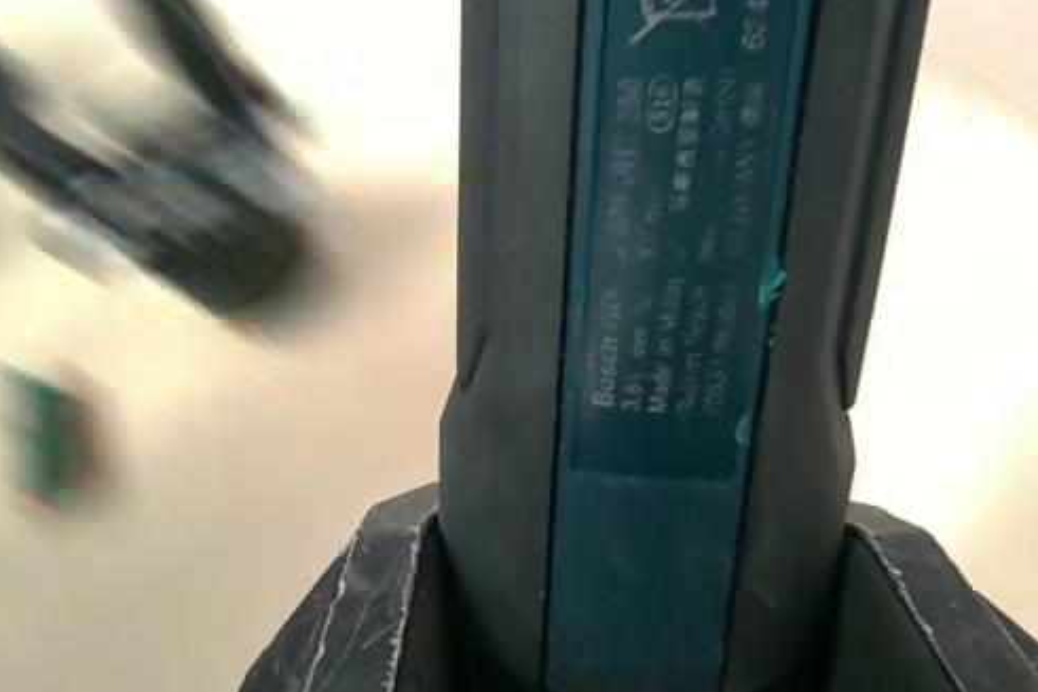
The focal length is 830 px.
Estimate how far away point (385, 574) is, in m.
0.070
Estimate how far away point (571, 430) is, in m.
0.064
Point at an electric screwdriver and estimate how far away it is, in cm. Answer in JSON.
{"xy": [690, 81], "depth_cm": 5.8}
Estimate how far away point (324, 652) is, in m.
0.063
